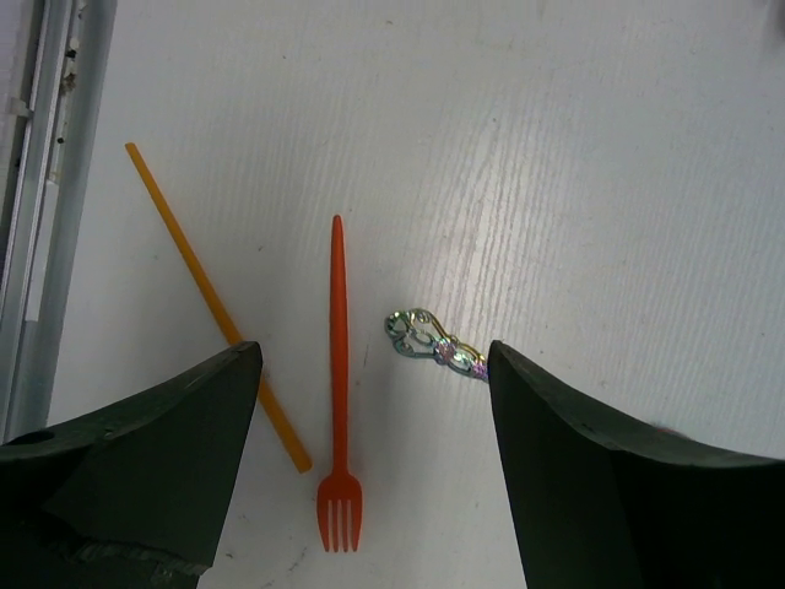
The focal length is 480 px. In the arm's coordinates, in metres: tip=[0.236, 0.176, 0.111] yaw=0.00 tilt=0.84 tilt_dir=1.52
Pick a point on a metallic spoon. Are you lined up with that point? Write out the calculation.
Metallic spoon: at (432, 342)
Spot straight below the gripper: (368, 324)
Offset right in the picture ≈ 0.033 m
Offset up in the picture ≈ -0.009 m
Picture right, in the arm's axes = (cos(yaw), sin(yaw)) = (cos(0.00), sin(0.00)) = (1.000, 0.000)
Picture up, in the arm's axes = (-sin(yaw), cos(yaw)) = (0.000, 1.000)
Move = offset right * picture right + offset up * picture up = 0.033 * (1.000, 0.000) + (-0.009) * (0.000, 1.000) = (0.033, -0.009) m
New position = tip + move = (0.236, 0.176) + (0.033, -0.009) = (0.269, 0.167) m
Distance to move = sqrt(0.033^2 + (-0.009)^2) = 0.034 m
Lined up (within 0.02 m)? 0.034 >= 0.02, so no
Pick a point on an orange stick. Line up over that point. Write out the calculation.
Orange stick: at (215, 308)
Spot straight below the gripper: (368, 324)
Offset right in the picture ≈ -0.078 m
Offset up in the picture ≈ 0.008 m
Picture right, in the arm's axes = (cos(yaw), sin(yaw)) = (cos(0.00), sin(0.00)) = (1.000, 0.000)
Picture up, in the arm's axes = (-sin(yaw), cos(yaw)) = (0.000, 1.000)
Move = offset right * picture right + offset up * picture up = -0.078 * (1.000, 0.000) + 0.008 * (0.000, 1.000) = (-0.078, 0.008) m
New position = tip + move = (0.236, 0.176) + (-0.078, 0.008) = (0.158, 0.184) m
Distance to move = sqrt((-0.078)^2 + 0.008^2) = 0.078 m
Lined up to begin with (within 0.02 m)? 0.078 >= 0.02, so no
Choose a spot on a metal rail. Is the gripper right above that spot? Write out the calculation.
Metal rail: at (38, 183)
Spot straight below the gripper: (368, 324)
Offset right in the picture ≈ -0.169 m
Offset up in the picture ≈ 0.072 m
Picture right, in the arm's axes = (cos(yaw), sin(yaw)) = (cos(0.00), sin(0.00)) = (1.000, 0.000)
Picture up, in the arm's axes = (-sin(yaw), cos(yaw)) = (0.000, 1.000)
Move = offset right * picture right + offset up * picture up = -0.169 * (1.000, 0.000) + 0.072 * (0.000, 1.000) = (-0.169, 0.072) m
New position = tip + move = (0.236, 0.176) + (-0.169, 0.072) = (0.067, 0.248) m
Distance to move = sqrt((-0.169)^2 + 0.072^2) = 0.184 m
Lined up (within 0.02 m)? 0.184 >= 0.02, so no
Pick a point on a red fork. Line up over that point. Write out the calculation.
Red fork: at (336, 381)
Spot straight below the gripper: (368, 324)
Offset right in the picture ≈ -0.016 m
Offset up in the picture ≈ -0.029 m
Picture right, in the arm's axes = (cos(yaw), sin(yaw)) = (cos(0.00), sin(0.00)) = (1.000, 0.000)
Picture up, in the arm's axes = (-sin(yaw), cos(yaw)) = (0.000, 1.000)
Move = offset right * picture right + offset up * picture up = -0.016 * (1.000, 0.000) + (-0.029) * (0.000, 1.000) = (-0.016, -0.029) m
New position = tip + move = (0.236, 0.176) + (-0.016, -0.029) = (0.220, 0.147) m
Distance to move = sqrt((-0.016)^2 + (-0.029)^2) = 0.033 m
Lined up to begin with (within 0.02 m)? 0.033 >= 0.02, so no
